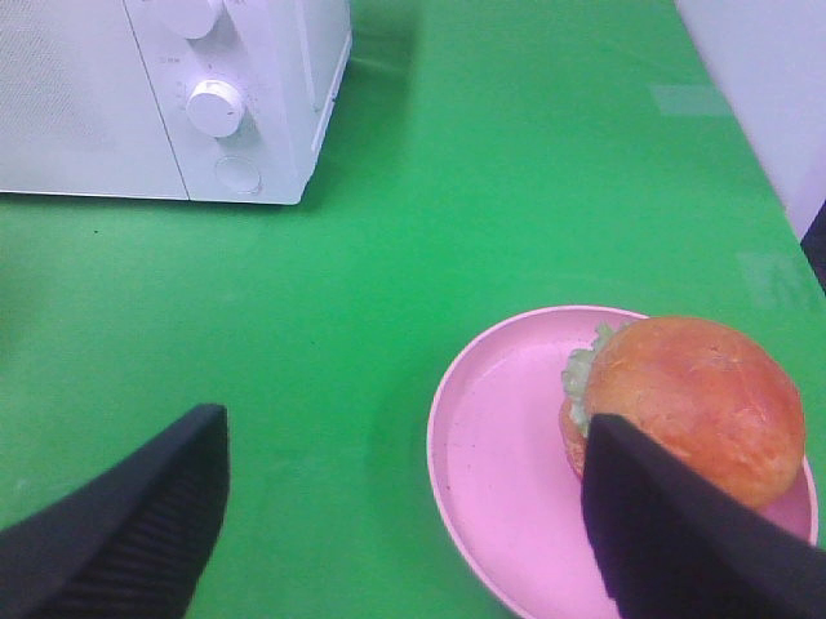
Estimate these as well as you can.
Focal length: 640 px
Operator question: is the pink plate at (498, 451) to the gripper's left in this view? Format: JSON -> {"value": false}
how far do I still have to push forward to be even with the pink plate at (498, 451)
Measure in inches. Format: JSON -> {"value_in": 8.6}
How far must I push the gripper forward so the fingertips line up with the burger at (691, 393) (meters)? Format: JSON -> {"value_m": 0.155}
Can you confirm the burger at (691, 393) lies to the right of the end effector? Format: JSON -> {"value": true}
